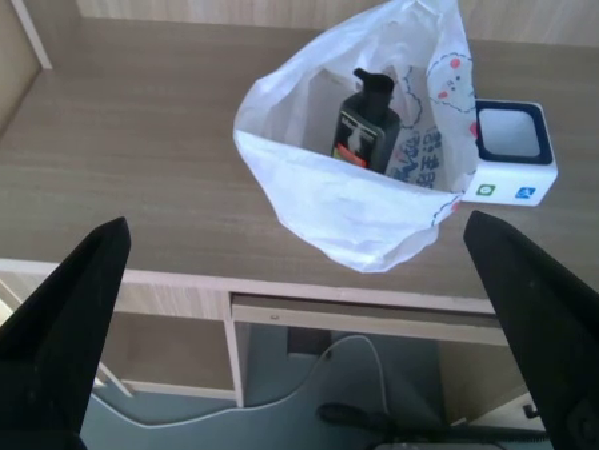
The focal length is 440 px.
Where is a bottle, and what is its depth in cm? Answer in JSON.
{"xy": [368, 120], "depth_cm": 45.5}
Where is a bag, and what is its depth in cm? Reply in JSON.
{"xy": [366, 214], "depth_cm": 42.4}
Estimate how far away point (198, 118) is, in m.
0.601
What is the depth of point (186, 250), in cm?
48.1
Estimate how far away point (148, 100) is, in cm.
62.0
